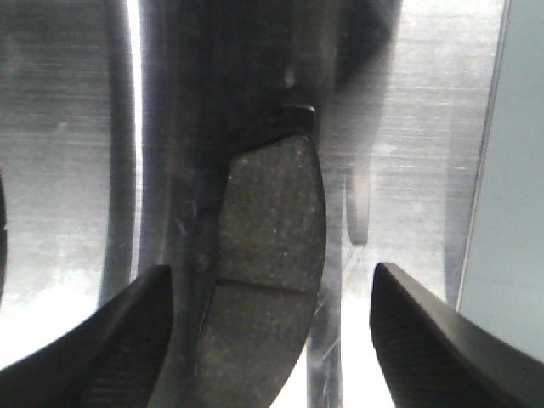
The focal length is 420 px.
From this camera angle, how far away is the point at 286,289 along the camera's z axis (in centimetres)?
13.8

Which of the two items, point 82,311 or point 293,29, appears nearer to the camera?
point 293,29

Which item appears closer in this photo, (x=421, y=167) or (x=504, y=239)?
(x=421, y=167)

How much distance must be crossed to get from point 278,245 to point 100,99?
0.238ft

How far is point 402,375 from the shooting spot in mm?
98

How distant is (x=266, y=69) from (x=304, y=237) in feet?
0.179

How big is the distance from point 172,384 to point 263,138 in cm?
10.3

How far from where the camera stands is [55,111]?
0.134 meters

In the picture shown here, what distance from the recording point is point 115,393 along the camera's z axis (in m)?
0.079

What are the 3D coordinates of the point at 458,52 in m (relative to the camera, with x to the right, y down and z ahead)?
(0.057, -0.042, 0.128)

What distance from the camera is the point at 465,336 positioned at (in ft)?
0.258

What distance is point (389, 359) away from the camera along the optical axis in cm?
10.8

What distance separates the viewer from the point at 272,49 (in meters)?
0.129

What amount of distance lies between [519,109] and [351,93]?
0.222 ft

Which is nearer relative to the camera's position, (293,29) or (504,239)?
(293,29)

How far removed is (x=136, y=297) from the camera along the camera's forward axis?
0.318ft

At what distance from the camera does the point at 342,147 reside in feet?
0.441

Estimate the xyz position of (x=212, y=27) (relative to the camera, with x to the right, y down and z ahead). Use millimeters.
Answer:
(-18, -50, 128)

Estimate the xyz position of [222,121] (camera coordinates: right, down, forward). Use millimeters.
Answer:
(-16, -23, 136)

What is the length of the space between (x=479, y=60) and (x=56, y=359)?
138 mm

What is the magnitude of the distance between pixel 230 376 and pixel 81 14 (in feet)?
0.411
